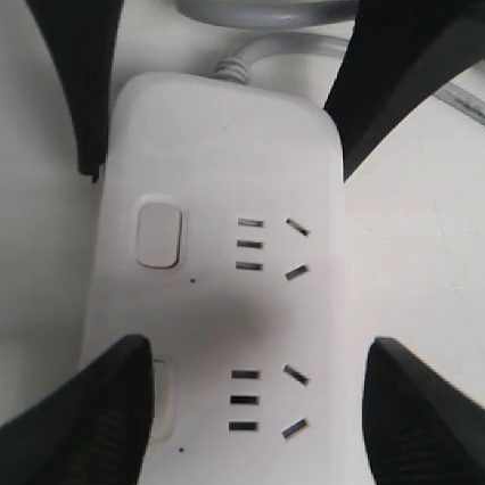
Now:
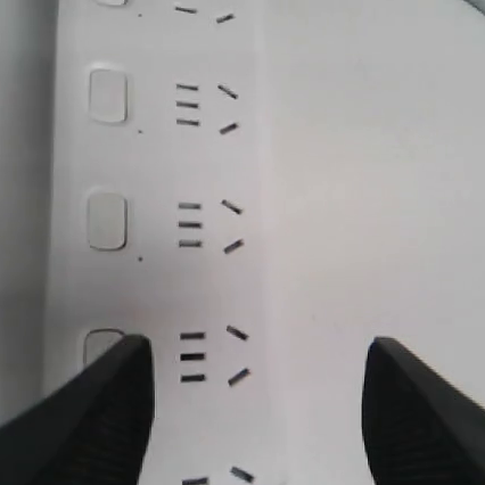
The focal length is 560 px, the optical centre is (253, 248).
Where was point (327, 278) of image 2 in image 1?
out of view
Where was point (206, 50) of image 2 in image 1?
[277, 317]
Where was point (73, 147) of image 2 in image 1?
hidden
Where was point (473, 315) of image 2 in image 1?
out of view
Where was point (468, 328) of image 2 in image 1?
out of view
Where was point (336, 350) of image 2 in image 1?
out of view
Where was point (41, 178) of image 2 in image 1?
hidden
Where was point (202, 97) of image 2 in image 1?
[269, 384]
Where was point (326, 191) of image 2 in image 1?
hidden
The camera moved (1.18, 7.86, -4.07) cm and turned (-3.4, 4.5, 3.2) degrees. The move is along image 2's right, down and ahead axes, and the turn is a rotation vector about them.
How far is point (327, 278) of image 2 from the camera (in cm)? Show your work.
Match in image 1: out of view, so can't triangulate
Depth ~ 22.6 cm
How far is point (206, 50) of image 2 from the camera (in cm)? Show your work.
Match in image 1: (277, 317)
Lens distortion: small
Corrected for the turn = (277, 317) rotated by (3.4, -4.5, -3.2) degrees = (236, 283)
Disparity in y = 283 - 50 = 233 px
Pixels from centre = 283 - 248 = 35 px
Depth = (focal length * move down - pixels from centre * move ahead) / disparity = (560 * 7.86 - 35 * (-4.07)) / 233 = (4401.6 - (-142.45)) / 233 = 4544.05 / 233 = 19.5 cm
